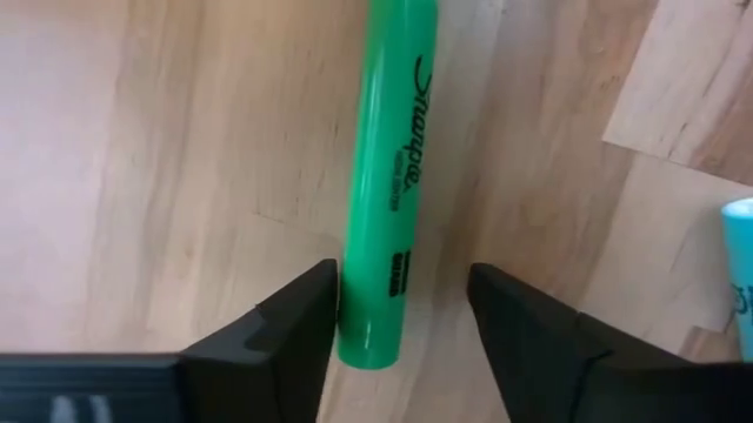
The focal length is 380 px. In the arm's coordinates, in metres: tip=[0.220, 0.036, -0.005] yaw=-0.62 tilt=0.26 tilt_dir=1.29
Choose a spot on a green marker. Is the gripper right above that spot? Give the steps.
Green marker: at (392, 176)
Going straight down, the gripper lands at: (414, 280)
Gap right in the picture ≈ -0.005 m
Gap up in the picture ≈ 0.030 m
Picture right, in the arm's axes = (cos(yaw), sin(yaw)) = (cos(-0.62), sin(-0.62)) = (0.814, -0.581)
Picture up, in the arm's axes = (-sin(yaw), cos(yaw)) = (0.581, 0.814)
Move = gap right × picture right + gap up × picture up = -0.005 × (0.814, -0.581) + 0.030 × (0.581, 0.814) = (0.013, 0.027) m
New position = tip + move = (0.220, 0.036) + (0.013, 0.027) = (0.233, 0.063) m
Length of the move = √(0.013² + 0.027²) = 0.030 m
Lined up (within 0.02 m)? 0.030 ≥ 0.02, so no
